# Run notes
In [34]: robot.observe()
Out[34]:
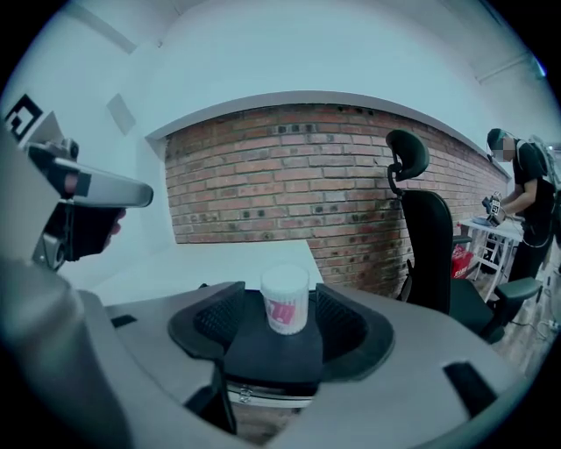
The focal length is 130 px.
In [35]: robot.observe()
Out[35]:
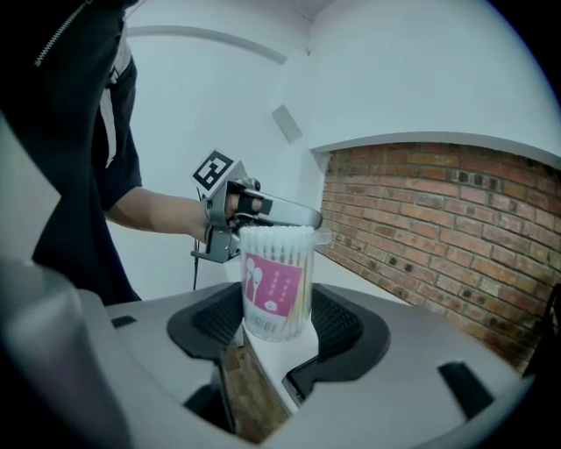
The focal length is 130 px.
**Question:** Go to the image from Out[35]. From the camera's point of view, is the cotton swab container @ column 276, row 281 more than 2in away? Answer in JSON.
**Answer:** {"estimate": true}

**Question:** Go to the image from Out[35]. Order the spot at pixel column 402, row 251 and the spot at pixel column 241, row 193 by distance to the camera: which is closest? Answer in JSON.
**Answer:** {"estimate": "spot at pixel column 241, row 193"}

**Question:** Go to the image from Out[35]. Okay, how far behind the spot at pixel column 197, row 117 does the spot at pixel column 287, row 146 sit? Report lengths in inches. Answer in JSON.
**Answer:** {"estimate_in": 11.2}

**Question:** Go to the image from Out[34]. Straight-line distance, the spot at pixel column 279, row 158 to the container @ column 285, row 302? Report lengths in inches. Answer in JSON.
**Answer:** {"estimate_in": 24.3}

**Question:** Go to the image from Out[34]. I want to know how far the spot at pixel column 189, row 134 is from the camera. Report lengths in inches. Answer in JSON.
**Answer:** {"estimate_in": 23.7}

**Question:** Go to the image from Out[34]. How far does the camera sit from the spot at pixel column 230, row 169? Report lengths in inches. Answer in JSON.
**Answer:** {"estimate_in": 24.8}

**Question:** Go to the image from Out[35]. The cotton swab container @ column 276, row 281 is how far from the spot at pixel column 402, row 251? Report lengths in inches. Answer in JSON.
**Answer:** {"estimate_in": 26.2}

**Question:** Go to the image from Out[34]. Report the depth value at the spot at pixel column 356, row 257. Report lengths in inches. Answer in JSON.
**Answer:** {"estimate_in": 26.5}

